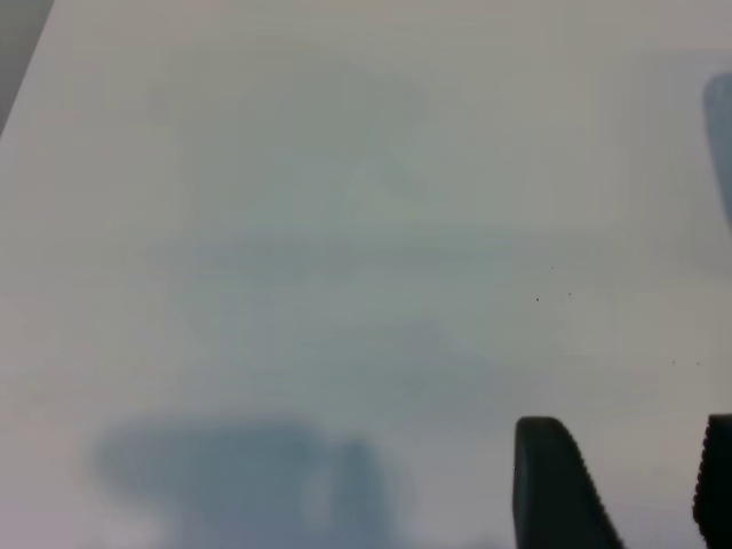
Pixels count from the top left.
the spot at (503, 18) depth estimate	19.4 inches.
the spot at (80, 180) depth estimate	15.9 inches.
the spot at (627, 256) depth estimate	14.6 inches.
the spot at (539, 164) depth estimate	16.1 inches.
